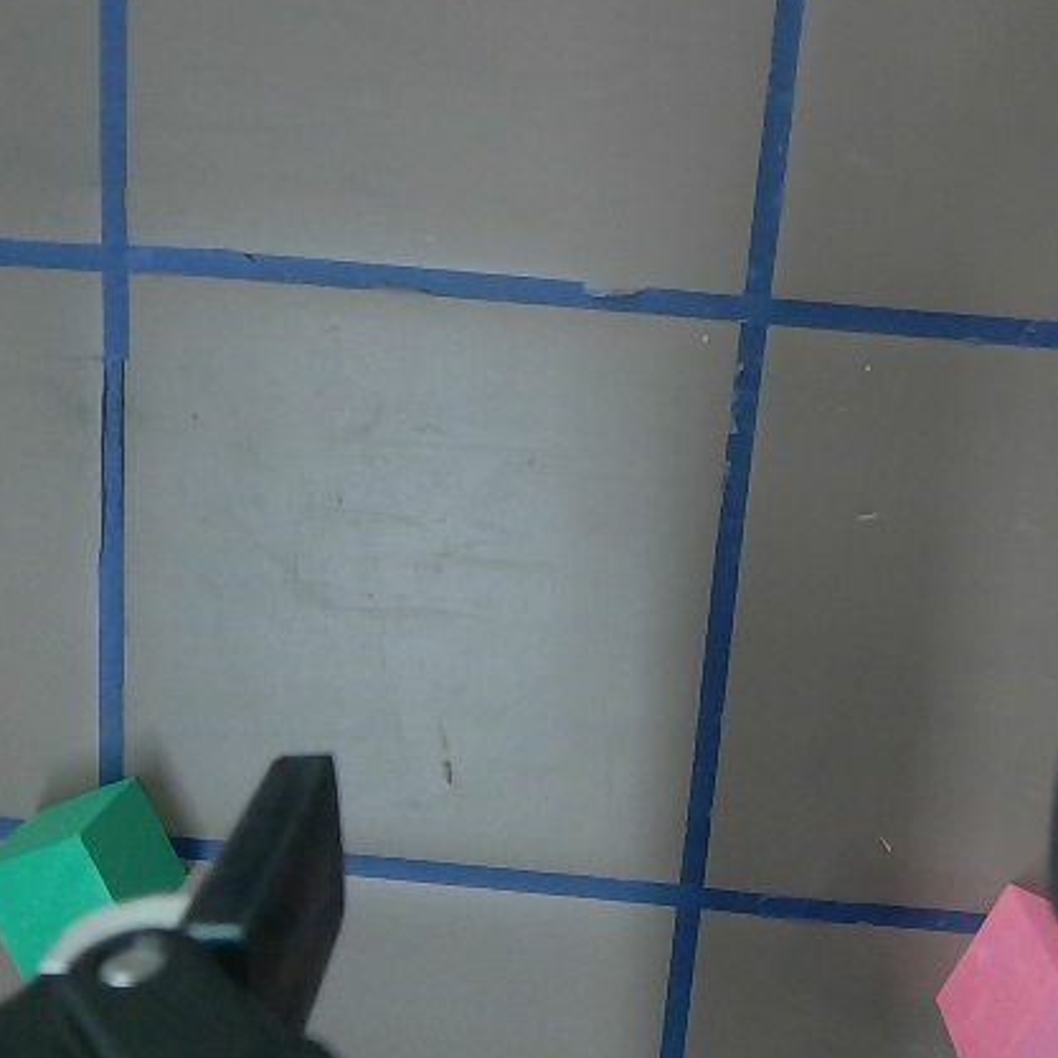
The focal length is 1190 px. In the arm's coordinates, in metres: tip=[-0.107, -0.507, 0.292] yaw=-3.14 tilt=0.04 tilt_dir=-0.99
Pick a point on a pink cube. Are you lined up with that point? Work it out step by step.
Pink cube: at (1036, 1036)
Going straight down, the gripper lands at: (674, 459)
Gap right in the image ≈ 0.123 m
Gap up in the image ≈ -0.191 m
Image right, in the arm's axes = (cos(yaw), sin(yaw)) = (cos(-3.14), sin(-3.14)) = (-1.000, -0.002)
Image up, in the arm's axes = (-sin(yaw), cos(yaw)) = (0.002, -1.000)
Move = gap right × image right + gap up × image up = 0.123 × (-1.000, -0.002) + (-0.191) × (0.002, -1.000) = (-0.123, 0.191) m
Goal = tip + move = (-0.107, -0.507) + (-0.123, 0.191) = (-0.230, -0.316) m
Length of the move = √((-0.123)² + 0.191²) = 0.227 m
Lined up (within 0.02 m)? 0.227 ≥ 0.02, so no
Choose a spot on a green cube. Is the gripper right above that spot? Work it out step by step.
Green cube: at (90, 853)
Going straight down, the gripper lands at: (674, 459)
Gap right in the image ≈ -0.209 m
Gap up in the image ≈ -0.135 m
Image right, in the arm's axes = (cos(yaw), sin(yaw)) = (cos(-3.14), sin(-3.14)) = (-1.000, -0.002)
Image up, in the arm's axes = (-sin(yaw), cos(yaw)) = (0.002, -1.000)
Move = gap right × image right + gap up × image up = -0.209 × (-1.000, -0.002) + (-0.135) × (0.002, -1.000) = (0.209, 0.135) m
Goal = tip + move = (-0.107, -0.507) + (0.209, 0.135) = (0.102, -0.372) m
Length of the move = √(0.209² + 0.135²) = 0.249 m
Lined up (within 0.02 m)? 0.249 ≥ 0.02, so no
